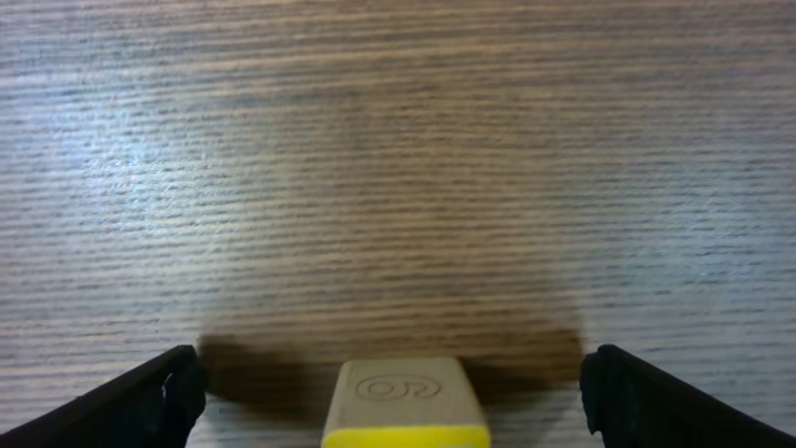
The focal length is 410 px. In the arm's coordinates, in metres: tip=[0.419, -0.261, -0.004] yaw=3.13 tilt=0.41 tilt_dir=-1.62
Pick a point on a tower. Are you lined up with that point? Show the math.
Tower: at (404, 401)
Spot straight below the gripper: (395, 367)
Gap right in the picture ≈ 0.002 m
Gap up in the picture ≈ 0.000 m
Picture right, in the arm's axes = (cos(yaw), sin(yaw)) = (cos(3.13), sin(3.13)) = (-1.000, 0.012)
Picture up, in the arm's axes = (-sin(yaw), cos(yaw)) = (-0.012, -1.000)
Move = gap right × picture right + gap up × picture up = 0.002 × (-1.000, 0.012) + 0.000 × (-0.012, -1.000) = (-0.002, 0.000) m
Target = tip + move = (0.419, -0.261) + (-0.002, 0.000) = (0.417, -0.261) m
Length of the move = √((-0.002)² + 0.000²) = 0.002 m
Lined up (within 0.02 m)? 0.002 < 0.02, so yes
